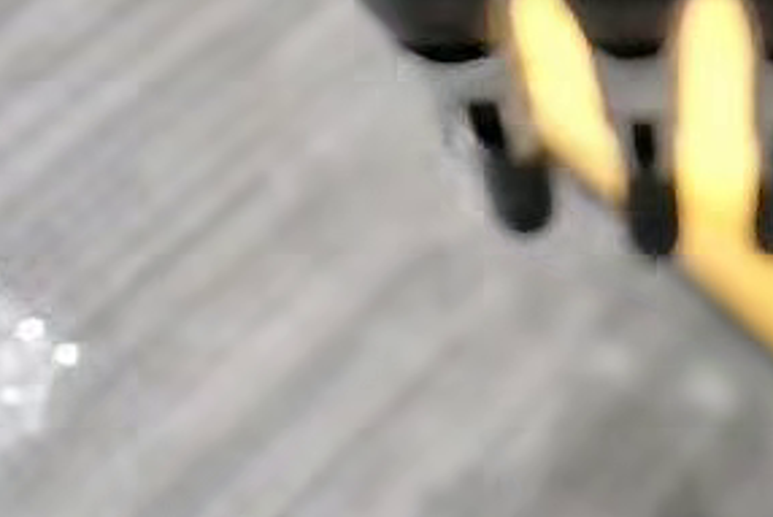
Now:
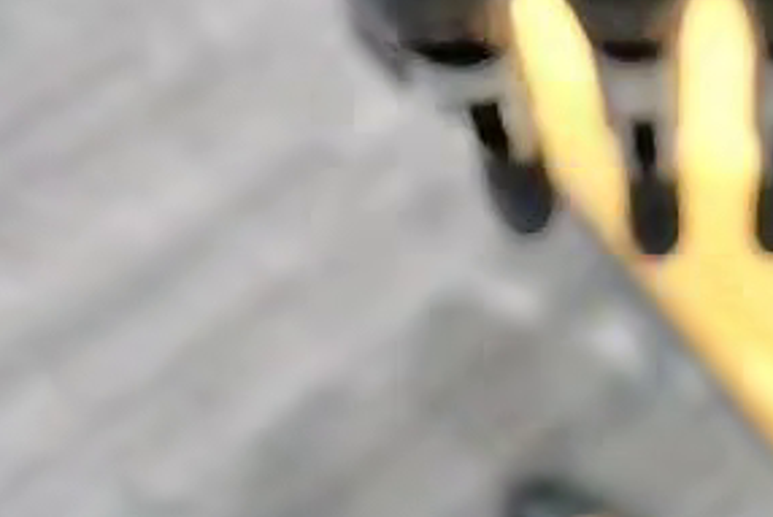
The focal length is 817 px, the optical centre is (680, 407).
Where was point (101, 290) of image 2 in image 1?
[255, 407]
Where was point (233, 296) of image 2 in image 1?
[373, 395]
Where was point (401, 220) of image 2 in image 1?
[516, 299]
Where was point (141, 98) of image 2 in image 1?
[269, 223]
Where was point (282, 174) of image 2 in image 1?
[402, 273]
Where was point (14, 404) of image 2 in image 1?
out of view
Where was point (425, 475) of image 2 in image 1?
out of view
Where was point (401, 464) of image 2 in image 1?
out of view
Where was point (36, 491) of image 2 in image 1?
out of view
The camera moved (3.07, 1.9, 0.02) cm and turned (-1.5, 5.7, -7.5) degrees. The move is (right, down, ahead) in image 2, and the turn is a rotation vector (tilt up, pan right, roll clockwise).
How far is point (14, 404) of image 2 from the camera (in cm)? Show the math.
In image 1: out of view, so can't triangulate
Depth by eye ≈ 50.6 cm
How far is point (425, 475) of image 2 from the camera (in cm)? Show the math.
In image 1: out of view, so can't triangulate
Depth by eye ≈ 56.2 cm
